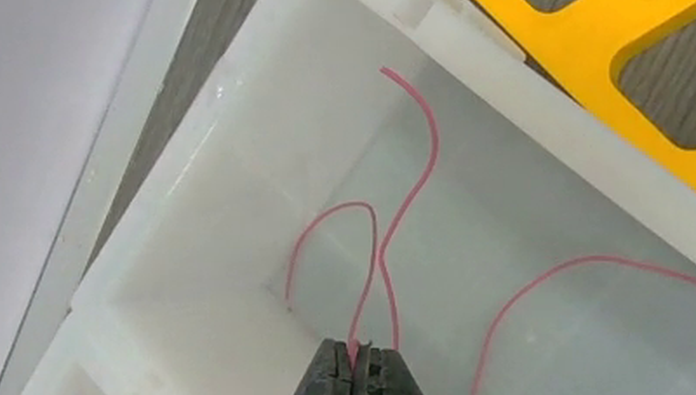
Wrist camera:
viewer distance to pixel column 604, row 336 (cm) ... 20.9
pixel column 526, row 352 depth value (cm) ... 22.0
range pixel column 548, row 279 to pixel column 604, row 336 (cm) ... 2.3
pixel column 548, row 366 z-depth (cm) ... 21.6
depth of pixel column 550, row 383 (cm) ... 21.6
